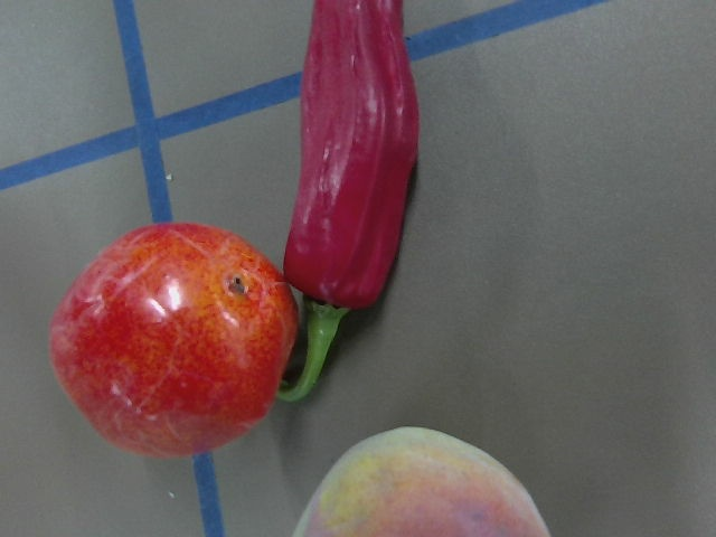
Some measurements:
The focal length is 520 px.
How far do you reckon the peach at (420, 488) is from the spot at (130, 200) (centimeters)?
17.5 centimeters
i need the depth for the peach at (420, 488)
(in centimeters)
13.9 centimeters
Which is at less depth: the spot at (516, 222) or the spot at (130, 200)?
the spot at (516, 222)
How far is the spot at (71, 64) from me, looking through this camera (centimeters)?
24.0 centimeters
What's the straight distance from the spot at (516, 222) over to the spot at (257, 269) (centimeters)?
9.4 centimeters
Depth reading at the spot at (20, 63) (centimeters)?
24.8 centimeters
